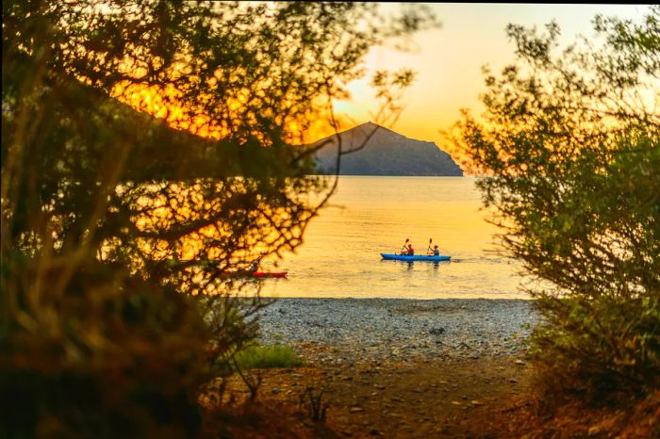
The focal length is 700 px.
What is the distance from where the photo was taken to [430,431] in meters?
7.76

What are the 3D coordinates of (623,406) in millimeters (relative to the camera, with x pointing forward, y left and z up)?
(6715, -2806, -1788)

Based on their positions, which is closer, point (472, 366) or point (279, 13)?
point (279, 13)

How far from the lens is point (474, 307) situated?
1003 inches

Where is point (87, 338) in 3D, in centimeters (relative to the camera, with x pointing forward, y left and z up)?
(202, 70, -34)

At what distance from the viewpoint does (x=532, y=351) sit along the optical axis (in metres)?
8.09

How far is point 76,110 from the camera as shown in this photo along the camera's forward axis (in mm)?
4695

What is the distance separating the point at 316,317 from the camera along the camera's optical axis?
2125 cm

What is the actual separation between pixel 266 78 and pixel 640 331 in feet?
13.8

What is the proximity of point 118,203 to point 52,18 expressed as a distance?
77.7 inches

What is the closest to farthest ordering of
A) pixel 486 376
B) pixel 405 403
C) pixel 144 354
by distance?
pixel 144 354 → pixel 405 403 → pixel 486 376

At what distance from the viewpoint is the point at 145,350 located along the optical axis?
199 cm

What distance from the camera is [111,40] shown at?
6.56m

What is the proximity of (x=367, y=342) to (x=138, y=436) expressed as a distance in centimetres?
1356

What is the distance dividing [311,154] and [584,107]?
3889mm

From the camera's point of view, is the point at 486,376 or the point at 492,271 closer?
the point at 486,376

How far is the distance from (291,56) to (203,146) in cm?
156

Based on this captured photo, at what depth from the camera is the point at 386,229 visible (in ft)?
239

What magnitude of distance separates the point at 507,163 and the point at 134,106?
4259 millimetres

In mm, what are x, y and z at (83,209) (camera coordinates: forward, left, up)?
(5098, 1789, 72)

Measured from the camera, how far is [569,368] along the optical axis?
23.7 feet

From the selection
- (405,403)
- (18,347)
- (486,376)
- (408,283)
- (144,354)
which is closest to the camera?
(144,354)

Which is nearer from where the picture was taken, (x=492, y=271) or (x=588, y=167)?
(x=588, y=167)
